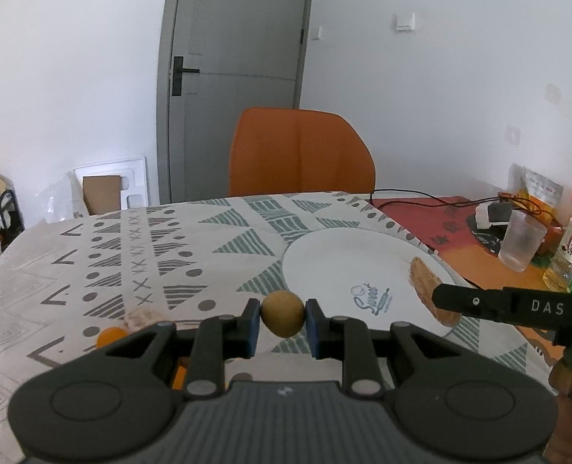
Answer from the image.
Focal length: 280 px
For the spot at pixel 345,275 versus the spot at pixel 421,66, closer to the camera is the spot at pixel 345,275.
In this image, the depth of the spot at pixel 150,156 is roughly 144.8 centimeters.
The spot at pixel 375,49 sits 101.9 centimeters from the camera.
